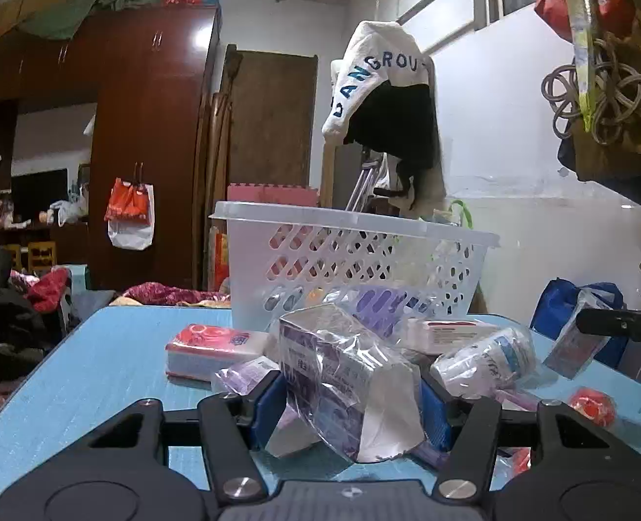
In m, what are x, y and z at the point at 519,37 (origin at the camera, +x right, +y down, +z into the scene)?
(0.623, -0.758, 0.902)

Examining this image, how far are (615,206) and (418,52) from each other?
117.4 cm

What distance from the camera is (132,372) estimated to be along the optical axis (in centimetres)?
24.8

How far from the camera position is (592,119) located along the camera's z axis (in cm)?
46.0

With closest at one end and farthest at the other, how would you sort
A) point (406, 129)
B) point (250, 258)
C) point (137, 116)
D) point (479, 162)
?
point (250, 258)
point (479, 162)
point (406, 129)
point (137, 116)

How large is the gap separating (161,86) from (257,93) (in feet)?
2.836

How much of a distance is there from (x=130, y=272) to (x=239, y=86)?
5.493 feet

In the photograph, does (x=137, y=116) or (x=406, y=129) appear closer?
(x=406, y=129)

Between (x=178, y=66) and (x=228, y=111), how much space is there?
2.076 feet

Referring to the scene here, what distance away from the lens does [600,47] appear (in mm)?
434

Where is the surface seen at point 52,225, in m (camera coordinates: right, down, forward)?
(-1.908, -0.301, 2.072)

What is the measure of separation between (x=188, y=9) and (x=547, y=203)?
2568 millimetres

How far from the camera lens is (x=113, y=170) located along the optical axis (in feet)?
7.001

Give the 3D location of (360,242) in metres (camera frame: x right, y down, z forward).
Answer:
(0.034, -0.015, 0.309)

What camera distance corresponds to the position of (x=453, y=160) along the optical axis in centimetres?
131.6

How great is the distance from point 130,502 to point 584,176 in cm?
74.8

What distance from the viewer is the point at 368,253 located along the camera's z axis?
1.030ft

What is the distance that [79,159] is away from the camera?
2396mm

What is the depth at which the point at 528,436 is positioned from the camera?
81 mm

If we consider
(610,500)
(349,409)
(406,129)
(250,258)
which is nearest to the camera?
(610,500)

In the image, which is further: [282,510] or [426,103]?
[426,103]

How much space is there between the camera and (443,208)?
1377 millimetres

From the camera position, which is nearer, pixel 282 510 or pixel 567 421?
pixel 282 510
